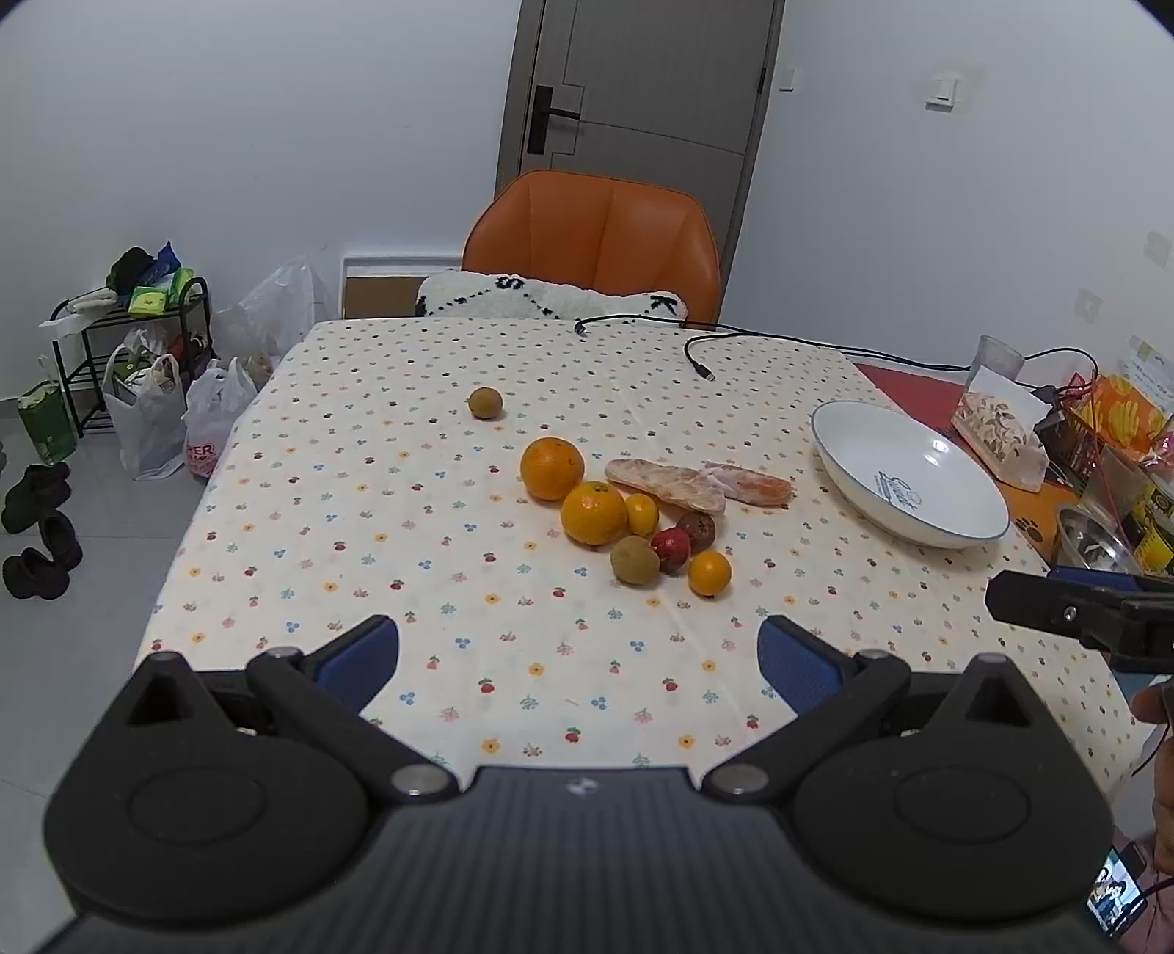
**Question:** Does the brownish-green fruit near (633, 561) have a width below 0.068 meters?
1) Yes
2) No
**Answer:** 1

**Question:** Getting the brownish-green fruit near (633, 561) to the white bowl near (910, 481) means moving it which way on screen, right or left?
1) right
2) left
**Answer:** 1

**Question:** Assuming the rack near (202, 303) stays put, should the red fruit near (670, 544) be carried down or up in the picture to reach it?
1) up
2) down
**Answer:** 1

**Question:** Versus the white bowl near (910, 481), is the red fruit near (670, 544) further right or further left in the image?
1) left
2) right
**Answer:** 1

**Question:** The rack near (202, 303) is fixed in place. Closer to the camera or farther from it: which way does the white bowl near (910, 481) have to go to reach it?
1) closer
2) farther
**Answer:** 2

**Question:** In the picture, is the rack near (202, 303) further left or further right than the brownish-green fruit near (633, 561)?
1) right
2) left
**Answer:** 2

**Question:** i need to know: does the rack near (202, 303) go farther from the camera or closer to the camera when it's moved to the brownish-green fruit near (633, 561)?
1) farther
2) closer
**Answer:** 2

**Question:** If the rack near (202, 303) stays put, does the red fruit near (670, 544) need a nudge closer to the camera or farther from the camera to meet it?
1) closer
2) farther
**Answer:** 2

